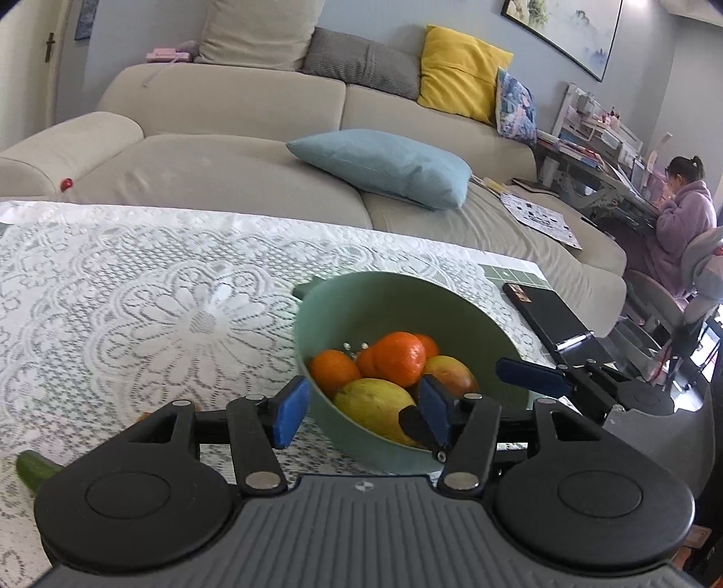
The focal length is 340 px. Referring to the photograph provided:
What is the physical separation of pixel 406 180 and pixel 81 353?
70.6 centimetres

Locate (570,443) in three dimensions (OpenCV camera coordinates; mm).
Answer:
(47, 33, 62)

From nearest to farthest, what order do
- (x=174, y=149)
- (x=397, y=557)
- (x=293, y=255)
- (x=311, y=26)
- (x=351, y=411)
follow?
(x=397, y=557)
(x=351, y=411)
(x=293, y=255)
(x=174, y=149)
(x=311, y=26)

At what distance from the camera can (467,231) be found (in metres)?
0.77

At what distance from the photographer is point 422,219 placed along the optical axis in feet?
2.44

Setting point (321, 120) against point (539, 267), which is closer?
point (539, 267)

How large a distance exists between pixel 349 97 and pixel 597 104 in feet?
4.70

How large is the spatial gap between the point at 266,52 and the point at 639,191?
6.528 feet

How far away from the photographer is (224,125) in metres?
1.02

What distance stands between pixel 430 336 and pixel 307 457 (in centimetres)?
17.7

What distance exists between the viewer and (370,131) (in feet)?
2.82

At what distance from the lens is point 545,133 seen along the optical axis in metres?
1.37

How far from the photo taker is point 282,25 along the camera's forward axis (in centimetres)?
93.6

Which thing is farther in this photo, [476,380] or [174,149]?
[174,149]

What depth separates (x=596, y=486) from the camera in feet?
0.15

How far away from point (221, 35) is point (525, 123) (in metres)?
1.36

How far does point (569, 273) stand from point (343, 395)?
90.4 centimetres

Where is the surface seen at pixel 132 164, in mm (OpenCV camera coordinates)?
(-543, -323, 609)

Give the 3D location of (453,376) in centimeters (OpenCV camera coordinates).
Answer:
(7.5, 6.1, 26.9)

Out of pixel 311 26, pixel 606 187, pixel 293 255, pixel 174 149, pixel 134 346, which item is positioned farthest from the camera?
pixel 606 187

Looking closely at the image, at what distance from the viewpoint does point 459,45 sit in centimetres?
108.8

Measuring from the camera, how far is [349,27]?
1063mm

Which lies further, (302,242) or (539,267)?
(539,267)
